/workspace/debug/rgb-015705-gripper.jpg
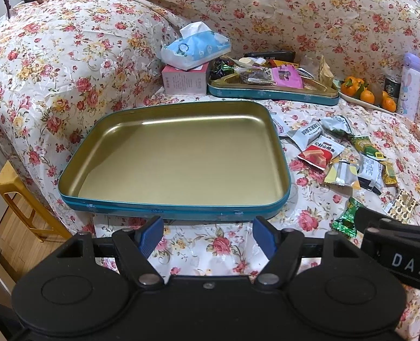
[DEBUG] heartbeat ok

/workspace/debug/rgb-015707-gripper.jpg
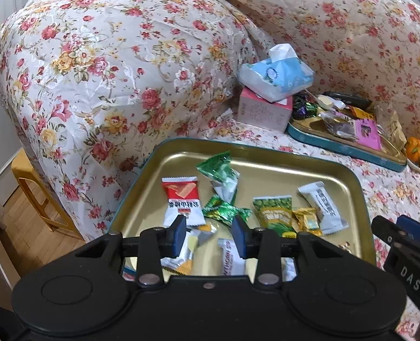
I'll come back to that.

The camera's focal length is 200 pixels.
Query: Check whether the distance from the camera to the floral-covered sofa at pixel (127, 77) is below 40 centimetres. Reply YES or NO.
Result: YES.
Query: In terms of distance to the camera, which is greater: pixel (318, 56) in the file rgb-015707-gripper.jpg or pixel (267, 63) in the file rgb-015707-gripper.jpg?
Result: Pixel (318, 56) in the file rgb-015707-gripper.jpg.
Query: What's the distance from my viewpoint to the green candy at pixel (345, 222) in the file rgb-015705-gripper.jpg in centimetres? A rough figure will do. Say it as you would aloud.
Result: Nineteen centimetres.
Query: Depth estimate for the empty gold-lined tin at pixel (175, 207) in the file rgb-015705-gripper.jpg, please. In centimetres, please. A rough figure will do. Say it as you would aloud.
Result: Twenty centimetres.
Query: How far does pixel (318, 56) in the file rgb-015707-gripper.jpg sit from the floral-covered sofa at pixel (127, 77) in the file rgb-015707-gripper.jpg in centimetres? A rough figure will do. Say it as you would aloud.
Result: Forty-three centimetres.
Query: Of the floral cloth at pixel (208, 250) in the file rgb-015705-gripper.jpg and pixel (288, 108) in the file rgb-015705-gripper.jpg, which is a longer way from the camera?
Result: Pixel (288, 108) in the file rgb-015705-gripper.jpg.
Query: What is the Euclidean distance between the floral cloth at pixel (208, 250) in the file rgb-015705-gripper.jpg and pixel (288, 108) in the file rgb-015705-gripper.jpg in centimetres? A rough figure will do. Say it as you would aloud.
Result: Thirty centimetres.
